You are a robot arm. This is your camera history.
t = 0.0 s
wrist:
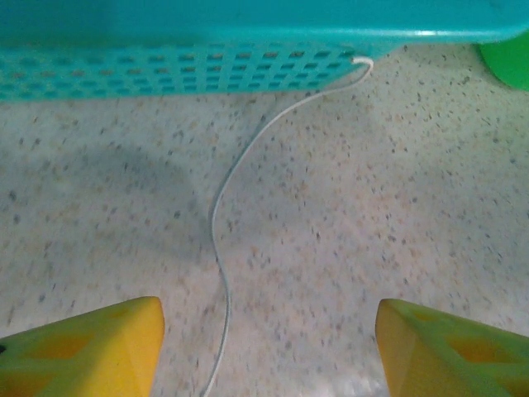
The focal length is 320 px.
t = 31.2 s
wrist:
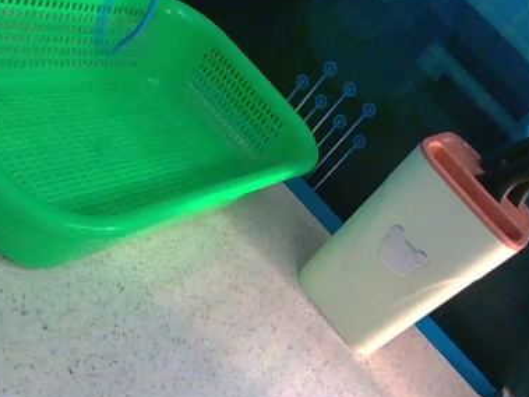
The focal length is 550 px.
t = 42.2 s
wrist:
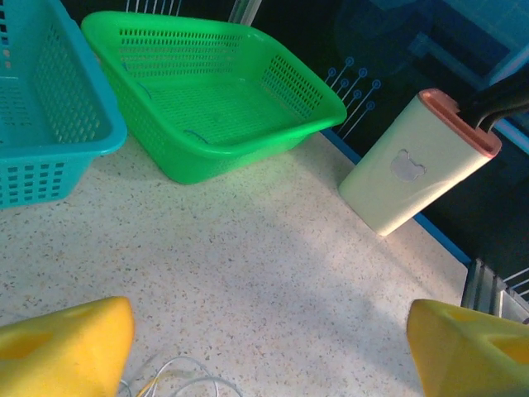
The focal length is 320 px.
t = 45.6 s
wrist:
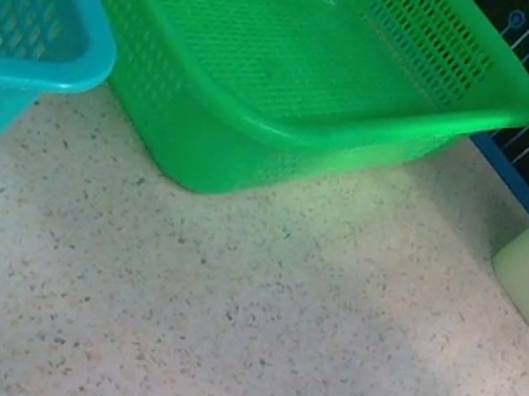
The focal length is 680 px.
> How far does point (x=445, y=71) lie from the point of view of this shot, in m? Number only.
0.622
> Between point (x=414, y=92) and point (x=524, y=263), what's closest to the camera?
point (x=524, y=263)
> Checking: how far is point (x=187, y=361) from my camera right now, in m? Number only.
0.342
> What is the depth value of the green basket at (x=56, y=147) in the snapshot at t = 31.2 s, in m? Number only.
0.507
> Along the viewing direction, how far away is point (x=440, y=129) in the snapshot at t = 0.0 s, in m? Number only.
0.202
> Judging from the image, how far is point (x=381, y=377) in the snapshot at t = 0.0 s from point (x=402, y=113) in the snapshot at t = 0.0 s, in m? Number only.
0.154
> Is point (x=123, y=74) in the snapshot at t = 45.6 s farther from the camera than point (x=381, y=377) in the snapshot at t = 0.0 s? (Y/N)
Y.
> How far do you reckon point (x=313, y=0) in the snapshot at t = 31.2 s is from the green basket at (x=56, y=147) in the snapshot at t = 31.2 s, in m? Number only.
0.374
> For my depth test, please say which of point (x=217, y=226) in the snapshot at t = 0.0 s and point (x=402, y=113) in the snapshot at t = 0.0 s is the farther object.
point (x=402, y=113) in the snapshot at t = 0.0 s
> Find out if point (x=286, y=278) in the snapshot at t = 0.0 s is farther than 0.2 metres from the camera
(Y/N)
N.
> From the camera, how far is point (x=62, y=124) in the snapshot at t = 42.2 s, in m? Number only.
0.340
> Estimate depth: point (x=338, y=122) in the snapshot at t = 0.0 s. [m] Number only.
0.191
